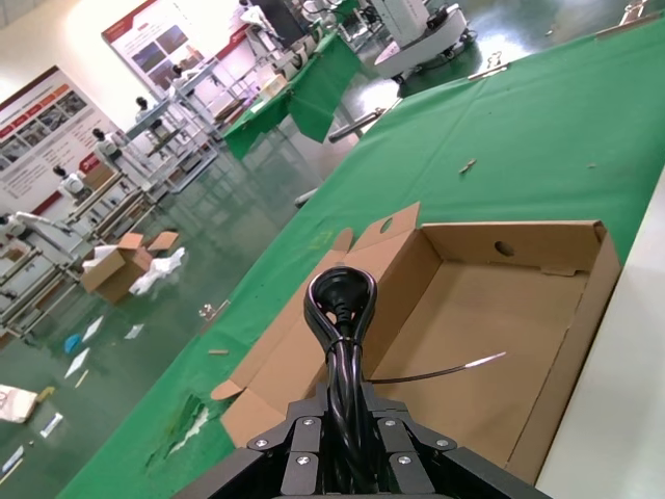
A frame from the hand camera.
(1) Who's closer to the camera, the spot at pixel x=200, y=272 or the spot at pixel x=480, y=308? Format: JSON
Solution: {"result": "spot at pixel x=480, y=308"}
(2) Who's closer to the camera, the spot at pixel x=381, y=207 or the box floor at x=488, y=344? Format: JSON
Solution: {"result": "box floor at x=488, y=344"}
(3) Who's closer to the camera, the spot at pixel x=501, y=274 or the spot at pixel x=222, y=25? Format: JSON
Solution: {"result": "spot at pixel x=501, y=274"}
(4) Who's closer to the camera, the spot at pixel x=100, y=460 or the spot at pixel x=486, y=440? Format: JSON
Solution: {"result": "spot at pixel x=486, y=440"}
